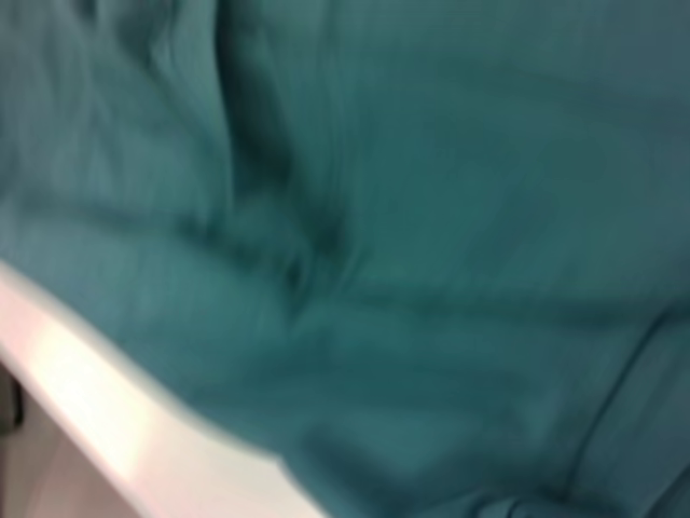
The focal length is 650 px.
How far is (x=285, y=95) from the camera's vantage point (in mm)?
301

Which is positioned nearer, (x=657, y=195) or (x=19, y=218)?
(x=657, y=195)

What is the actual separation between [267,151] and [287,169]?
1.6 cm

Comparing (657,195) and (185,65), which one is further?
(185,65)

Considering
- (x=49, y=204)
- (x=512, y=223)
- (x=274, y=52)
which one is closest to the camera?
(x=512, y=223)

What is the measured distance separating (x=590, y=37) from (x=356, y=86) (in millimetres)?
95

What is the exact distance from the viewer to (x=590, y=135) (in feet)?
0.74

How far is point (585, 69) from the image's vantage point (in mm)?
229

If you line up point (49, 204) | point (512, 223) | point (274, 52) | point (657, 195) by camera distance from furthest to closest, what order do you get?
point (49, 204), point (274, 52), point (512, 223), point (657, 195)

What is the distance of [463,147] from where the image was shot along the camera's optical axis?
0.25m

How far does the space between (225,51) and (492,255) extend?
0.17 meters

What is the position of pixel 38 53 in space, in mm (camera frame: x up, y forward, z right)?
(131, 413, -195)

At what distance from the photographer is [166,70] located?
34.4cm

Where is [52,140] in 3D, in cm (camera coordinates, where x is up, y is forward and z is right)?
(7.3, 39.5, -17.9)

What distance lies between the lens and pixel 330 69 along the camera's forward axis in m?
0.29

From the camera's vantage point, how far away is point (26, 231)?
39.8 cm

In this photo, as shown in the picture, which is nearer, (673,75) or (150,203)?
(673,75)

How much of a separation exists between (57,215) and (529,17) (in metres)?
0.28

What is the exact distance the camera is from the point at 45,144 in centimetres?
39.8

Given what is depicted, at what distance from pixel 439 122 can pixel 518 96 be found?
3.2 centimetres

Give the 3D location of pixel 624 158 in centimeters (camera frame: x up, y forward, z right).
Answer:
(3.5, 22.0, 9.1)

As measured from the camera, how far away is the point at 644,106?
8.58 inches

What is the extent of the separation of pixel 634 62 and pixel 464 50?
0.207 ft
